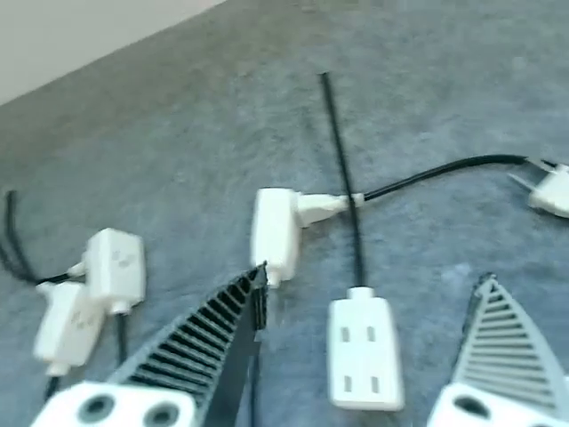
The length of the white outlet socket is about 6.2 cm.
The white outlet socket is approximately 3.5 cm in width.
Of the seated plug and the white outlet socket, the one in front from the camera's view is the white outlet socket.
